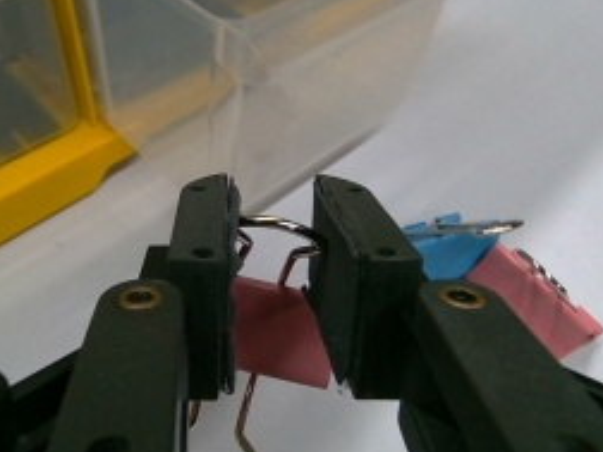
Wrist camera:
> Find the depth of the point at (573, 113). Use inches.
~11.7 in
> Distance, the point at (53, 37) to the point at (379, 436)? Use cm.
~17.5 cm
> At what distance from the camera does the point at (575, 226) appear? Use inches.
~9.5 in
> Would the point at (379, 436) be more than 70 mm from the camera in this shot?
yes
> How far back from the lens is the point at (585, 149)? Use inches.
~10.9 in
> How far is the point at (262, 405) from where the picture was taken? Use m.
~0.169 m
